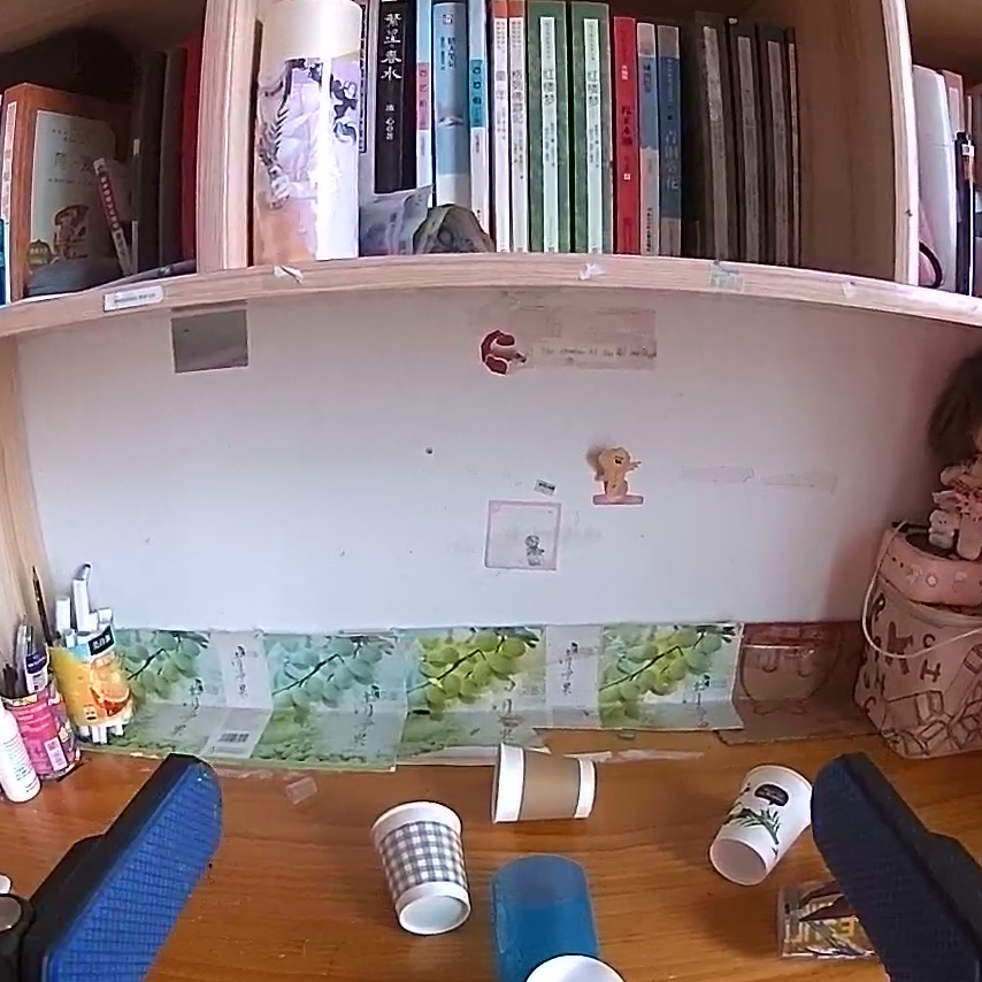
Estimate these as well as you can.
how far away is the patterned box near (954, 687) from the brown paper cup near (541, 783)
Reply in plain English. Straight line: 434 millimeters.
Which of the grey checked cup near (420, 867) and the brown paper cup near (541, 783) is at the front, depth-wise? Reply in plain English. The grey checked cup is the nearer one.
Report the point-to-point distance between the grey checked cup near (420, 867) and the blue cup near (541, 920). Reply in plain English. 97 millimeters or so.
For this photo, is the blue cup near (541, 920) or the patterned box near (954, 687) closer to the camera? Reply in plain English. The closer one is the blue cup.
The brown paper cup near (541, 783) width? Reply in plain English. 87 millimeters wide.
